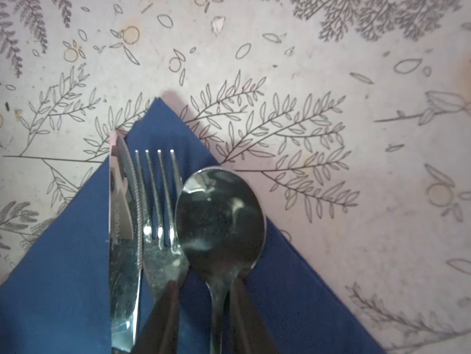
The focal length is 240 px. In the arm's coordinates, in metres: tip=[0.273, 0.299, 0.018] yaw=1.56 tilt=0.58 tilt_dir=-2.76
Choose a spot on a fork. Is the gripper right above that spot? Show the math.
Fork: pixel (164, 260)
Spot straight below the gripper: (203, 292)
Gap right in the image ≈ -0.017 m
Gap up in the image ≈ 0.012 m
Image right, in the arm's axes = (cos(yaw), sin(yaw)) = (cos(1.56), sin(1.56)) = (0.011, 1.000)
Image up, in the arm's axes = (-sin(yaw), cos(yaw)) = (-1.000, 0.011)
Move = gap right × image right + gap up × image up = -0.017 × (0.011, 1.000) + 0.012 × (-1.000, 0.011) = (-0.012, -0.017) m
New position = tip + move = (0.273, 0.299) + (-0.012, -0.017) = (0.261, 0.282) m
Distance to move = √((-0.012)² + (-0.017)²) = 0.021 m
Lined up (within 0.02 m)? 0.021 ≥ 0.02, so no
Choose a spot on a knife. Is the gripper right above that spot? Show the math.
Knife: pixel (124, 189)
Spot straight below the gripper: (203, 292)
Gap right in the image ≈ -0.035 m
Gap up in the image ≈ 0.040 m
Image right, in the arm's axes = (cos(yaw), sin(yaw)) = (cos(1.56), sin(1.56)) = (0.011, 1.000)
Image up, in the arm's axes = (-sin(yaw), cos(yaw)) = (-1.000, 0.011)
Move = gap right × image right + gap up × image up = -0.035 × (0.011, 1.000) + 0.040 × (-1.000, 0.011) = (-0.040, -0.035) m
New position = tip + move = (0.273, 0.299) + (-0.040, -0.035) = (0.233, 0.264) m
Distance to move = √((-0.040)² + (-0.035)²) = 0.053 m
Lined up (within 0.02 m)? 0.053 ≥ 0.02, so no
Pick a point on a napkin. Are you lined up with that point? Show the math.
Napkin: pixel (37, 330)
Spot straight below the gripper: (203, 292)
Gap right in the image ≈ -0.085 m
Gap up in the image ≈ -0.026 m
Image right, in the arm's axes = (cos(yaw), sin(yaw)) = (cos(1.56), sin(1.56)) = (0.011, 1.000)
Image up, in the arm's axes = (-sin(yaw), cos(yaw)) = (-1.000, 0.011)
Move = gap right × image right + gap up × image up = -0.085 × (0.011, 1.000) + (-0.026) × (-1.000, 0.011) = (0.025, -0.085) m
New position = tip + move = (0.273, 0.299) + (0.025, -0.085) = (0.298, 0.214) m
Distance to move = √(0.025² + (-0.085)²) = 0.089 m
Lined up (within 0.02 m)? 0.089 ≥ 0.02, so no
